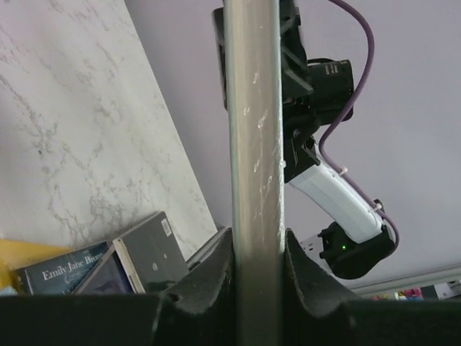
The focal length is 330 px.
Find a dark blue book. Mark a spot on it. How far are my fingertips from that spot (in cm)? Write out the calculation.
Where the fingertips would meet: pixel (259, 227), depth ≈ 14.9 cm
Dark blue book: pixel (57, 276), depth ≈ 43.0 cm
Ahead = object depth - fingertip depth = 43.0 - 14.9 = 28.1 cm
Right of the fingertips ≈ -27.3 cm
Down from the fingertips ≈ 10.1 cm
Total distance = √(ahead² + right² + down²) = √(28.1² + (-27.3)² + 10.1²) = 40.5 cm
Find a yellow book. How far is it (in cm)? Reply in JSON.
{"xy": [11, 255], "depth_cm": 41.3}
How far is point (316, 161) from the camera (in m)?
0.434
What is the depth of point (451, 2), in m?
0.723
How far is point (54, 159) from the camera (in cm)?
53.0
